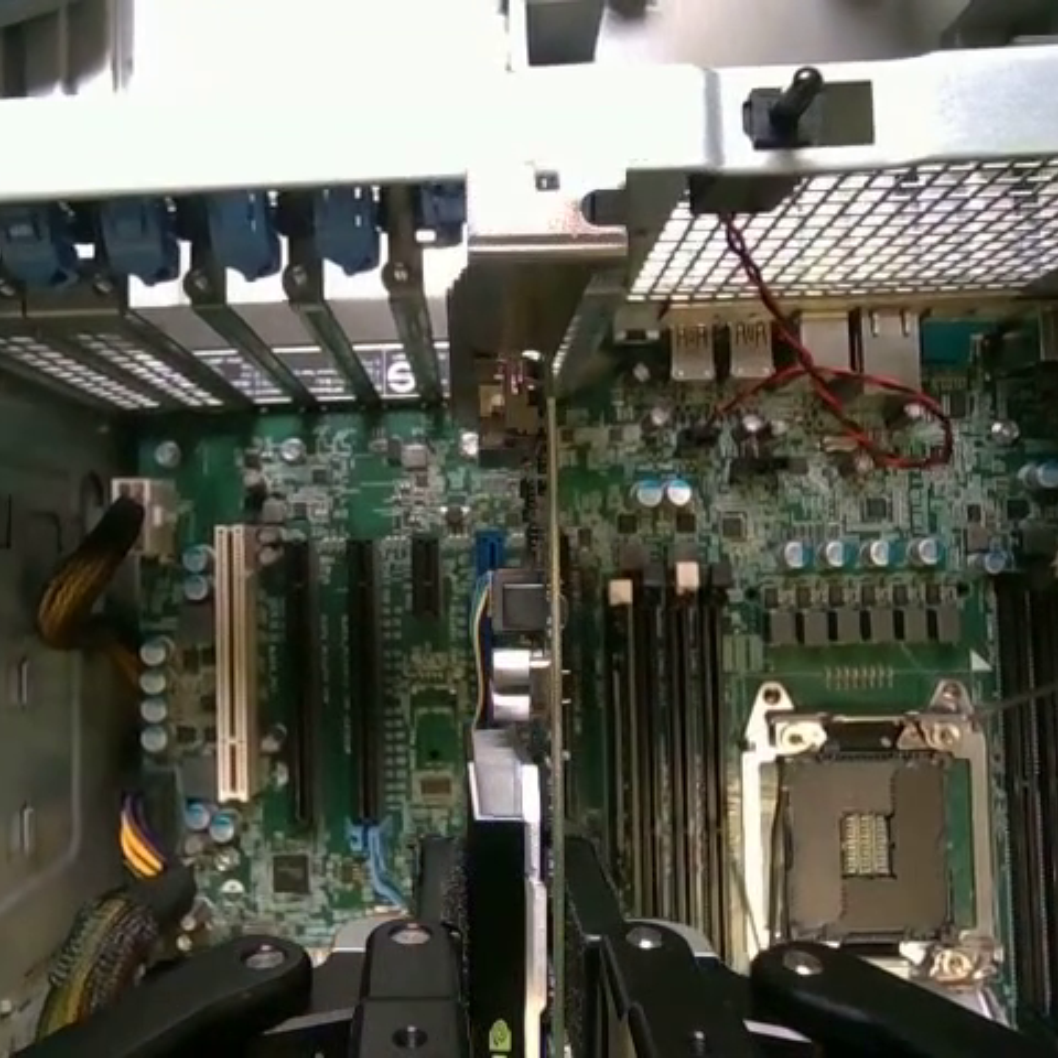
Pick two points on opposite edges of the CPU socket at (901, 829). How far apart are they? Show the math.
Actual span ≈ 7.7 cm
Endpoints: (743, 831), (987, 828)
Span in the image = √((987 − 743)² + (831 − 828)²) = 244 px
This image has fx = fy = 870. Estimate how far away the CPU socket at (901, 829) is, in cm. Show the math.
Depth = focal length × actual span ÷ span in the image = 870 × 7.7 ÷ 244 = 27.5 cm
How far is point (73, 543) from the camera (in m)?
0.258
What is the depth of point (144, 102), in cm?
13.5
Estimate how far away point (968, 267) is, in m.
0.222
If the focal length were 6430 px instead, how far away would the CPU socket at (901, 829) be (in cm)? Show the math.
Depth = focal length × actual span ÷ span in the image = 6430 × 7.7 ÷ 244 = 202.9 cm
